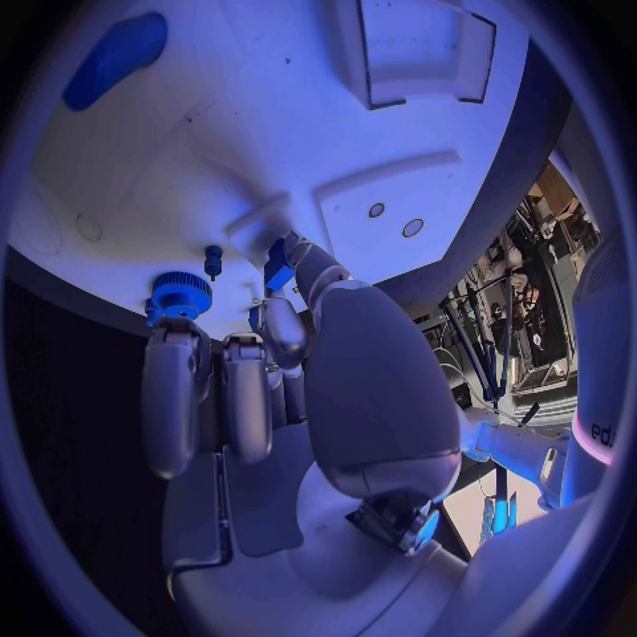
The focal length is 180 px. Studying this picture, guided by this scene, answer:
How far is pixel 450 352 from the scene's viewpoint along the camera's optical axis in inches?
45.64

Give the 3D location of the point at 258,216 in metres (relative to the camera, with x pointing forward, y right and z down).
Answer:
(0.109, -0.037, -0.055)

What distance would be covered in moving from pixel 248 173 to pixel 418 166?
11.2cm

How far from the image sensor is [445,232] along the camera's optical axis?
167 millimetres

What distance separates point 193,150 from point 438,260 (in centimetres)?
32.1

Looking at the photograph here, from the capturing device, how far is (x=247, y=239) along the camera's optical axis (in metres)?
0.120

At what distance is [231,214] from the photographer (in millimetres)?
106

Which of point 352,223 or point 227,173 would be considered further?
point 352,223

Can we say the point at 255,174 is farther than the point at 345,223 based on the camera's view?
No

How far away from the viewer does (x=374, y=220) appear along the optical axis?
132 millimetres

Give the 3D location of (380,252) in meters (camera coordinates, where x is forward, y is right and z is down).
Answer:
(0.175, 0.069, -0.055)

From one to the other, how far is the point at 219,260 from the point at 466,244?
0.334 meters

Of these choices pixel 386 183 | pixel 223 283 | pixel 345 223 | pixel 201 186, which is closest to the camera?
pixel 201 186

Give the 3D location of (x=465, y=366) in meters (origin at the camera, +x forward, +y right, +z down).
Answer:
(1.055, 1.152, 0.295)

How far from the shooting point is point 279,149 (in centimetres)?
8.0

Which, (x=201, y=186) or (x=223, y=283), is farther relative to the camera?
(x=223, y=283)

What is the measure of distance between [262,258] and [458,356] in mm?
1536

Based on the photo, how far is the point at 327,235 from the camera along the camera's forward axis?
0.480ft

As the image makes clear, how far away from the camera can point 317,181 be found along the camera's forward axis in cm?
10.3

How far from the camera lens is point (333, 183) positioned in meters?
0.106

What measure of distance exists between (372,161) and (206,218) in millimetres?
114

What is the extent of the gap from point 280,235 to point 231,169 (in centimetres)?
5.3

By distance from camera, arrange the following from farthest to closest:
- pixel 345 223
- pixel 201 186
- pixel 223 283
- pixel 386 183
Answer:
pixel 223 283, pixel 345 223, pixel 386 183, pixel 201 186
